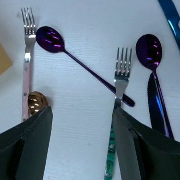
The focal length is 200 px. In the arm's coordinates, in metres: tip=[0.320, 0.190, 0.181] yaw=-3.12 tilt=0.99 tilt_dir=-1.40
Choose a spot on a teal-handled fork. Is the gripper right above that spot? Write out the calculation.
Teal-handled fork: pixel (121, 77)
Spot straight below the gripper: (107, 109)
Offset right in the picture ~ 0.024 m
Offset up in the picture ~ 0.051 m
Picture right, in the arm's axes = (cos(yaw), sin(yaw)) = (cos(-3.12), sin(-3.12)) = (-1.000, -0.022)
Picture up, in the arm's axes = (-sin(yaw), cos(yaw)) = (0.022, -1.000)
Move = offset right * picture right + offset up * picture up = 0.024 * (-1.000, -0.022) + 0.051 * (0.022, -1.000) = (-0.023, -0.052) m
Goal = tip + move = (0.320, 0.190) + (-0.023, -0.052) = (0.297, 0.138) m
Distance to move = sqrt((-0.023)**2 + (-0.052)**2) = 0.057 m
Lined up (within 0.02 m)? 0.057 >= 0.02, so no
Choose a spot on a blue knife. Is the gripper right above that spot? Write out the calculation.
Blue knife: pixel (174, 20)
Spot straight below the gripper: (107, 109)
Offset right in the picture ~ 0.110 m
Offset up in the picture ~ 0.139 m
Picture right, in the arm's axes = (cos(yaw), sin(yaw)) = (cos(-3.12), sin(-3.12)) = (-1.000, -0.022)
Picture up, in the arm's axes = (-sin(yaw), cos(yaw)) = (0.022, -1.000)
Move = offset right * picture right + offset up * picture up = 0.110 * (-1.000, -0.022) + 0.139 * (0.022, -1.000) = (-0.107, -0.141) m
Goal = tip + move = (0.320, 0.190) + (-0.107, -0.141) = (0.213, 0.049) m
Distance to move = sqrt((-0.107)**2 + (-0.141)**2) = 0.177 m
Lined up (within 0.02 m)? 0.177 >= 0.02, so no
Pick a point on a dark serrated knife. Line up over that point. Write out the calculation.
Dark serrated knife: pixel (152, 109)
Spot straight below the gripper: (107, 109)
Offset right in the picture ~ 0.070 m
Offset up in the picture ~ -0.002 m
Picture right, in the arm's axes = (cos(yaw), sin(yaw)) = (cos(-3.12), sin(-3.12)) = (-1.000, -0.022)
Picture up, in the arm's axes = (-sin(yaw), cos(yaw)) = (0.022, -1.000)
Move = offset right * picture right + offset up * picture up = 0.070 * (-1.000, -0.022) + (-0.002) * (0.022, -1.000) = (-0.070, 0.000) m
Goal = tip + move = (0.320, 0.190) + (-0.070, 0.000) = (0.250, 0.190) m
Distance to move = sqrt((-0.070)**2 + 0.000**2) = 0.070 m
Lined up before moving (within 0.02 m)? 0.070 >= 0.02, so no
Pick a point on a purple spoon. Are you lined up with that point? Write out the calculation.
Purple spoon: pixel (51, 40)
Spot straight below the gripper: (107, 109)
Offset right in the picture ~ -0.090 m
Offset up in the picture ~ 0.117 m
Picture right, in the arm's axes = (cos(yaw), sin(yaw)) = (cos(-3.12), sin(-3.12)) = (-1.000, -0.022)
Picture up, in the arm's axes = (-sin(yaw), cos(yaw)) = (0.022, -1.000)
Move = offset right * picture right + offset up * picture up = -0.090 * (-1.000, -0.022) + 0.117 * (0.022, -1.000) = (0.093, -0.115) m
Goal = tip + move = (0.320, 0.190) + (0.093, -0.115) = (0.413, 0.075) m
Distance to move = sqrt(0.093**2 + (-0.115)**2) = 0.148 m
Lined up (within 0.02 m)? 0.148 >= 0.02, so no
